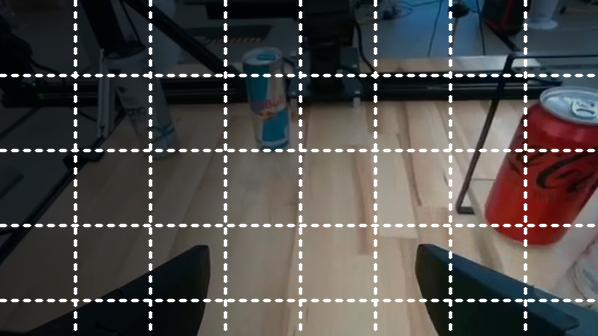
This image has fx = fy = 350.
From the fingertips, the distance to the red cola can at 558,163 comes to 235 mm.
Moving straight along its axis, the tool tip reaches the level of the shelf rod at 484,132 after 246 mm.
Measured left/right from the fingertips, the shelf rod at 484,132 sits 184 mm to the right.
